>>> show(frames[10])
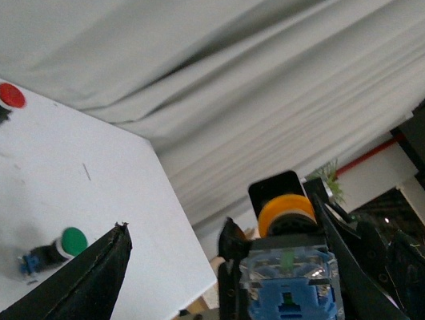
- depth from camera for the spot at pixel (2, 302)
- 0.345 m, roughly.
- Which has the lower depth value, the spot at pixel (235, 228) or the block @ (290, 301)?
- The block @ (290, 301), it seems.
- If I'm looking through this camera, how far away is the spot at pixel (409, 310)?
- The spot at pixel (409, 310) sits about 0.088 m away.
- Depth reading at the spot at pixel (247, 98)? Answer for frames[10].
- 0.977 m, roughly.
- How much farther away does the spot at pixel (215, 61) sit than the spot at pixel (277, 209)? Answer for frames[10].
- Roughly 0.525 m farther from the camera.
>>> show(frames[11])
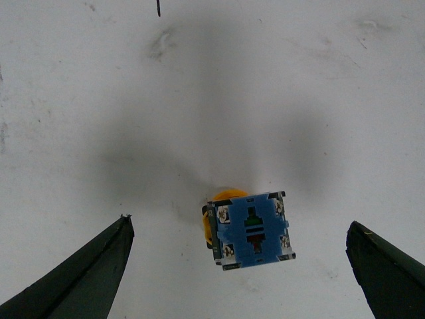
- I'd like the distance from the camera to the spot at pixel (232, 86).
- Estimated at 0.205 m.
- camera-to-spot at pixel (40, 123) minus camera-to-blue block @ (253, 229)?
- Close to 0.074 m.
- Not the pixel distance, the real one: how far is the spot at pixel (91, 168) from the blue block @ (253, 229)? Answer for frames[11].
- They're about 0.130 m apart.
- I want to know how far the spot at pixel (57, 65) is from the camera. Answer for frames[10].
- Estimated at 0.547 m.
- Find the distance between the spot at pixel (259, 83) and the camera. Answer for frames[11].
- Looks like 0.207 m.
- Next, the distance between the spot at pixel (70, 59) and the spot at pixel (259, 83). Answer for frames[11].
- My estimate is 0.146 m.
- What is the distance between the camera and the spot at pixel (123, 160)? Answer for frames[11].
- About 0.191 m.
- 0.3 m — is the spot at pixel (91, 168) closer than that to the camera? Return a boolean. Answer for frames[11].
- True
